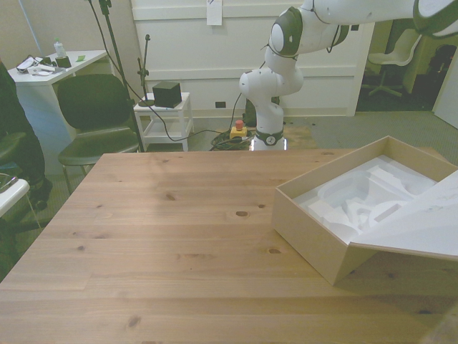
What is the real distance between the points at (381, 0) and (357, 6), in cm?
4.4
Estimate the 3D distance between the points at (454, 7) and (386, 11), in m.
0.214
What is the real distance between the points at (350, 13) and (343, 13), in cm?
1.3
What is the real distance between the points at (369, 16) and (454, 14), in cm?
21.9
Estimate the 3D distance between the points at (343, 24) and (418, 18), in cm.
21.8
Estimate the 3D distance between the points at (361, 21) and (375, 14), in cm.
2.8
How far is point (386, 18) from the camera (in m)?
0.587
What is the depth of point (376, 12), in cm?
57.7
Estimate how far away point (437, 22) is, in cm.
41.3
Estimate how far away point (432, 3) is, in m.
0.410
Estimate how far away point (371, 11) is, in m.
0.575
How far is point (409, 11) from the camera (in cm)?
56.1
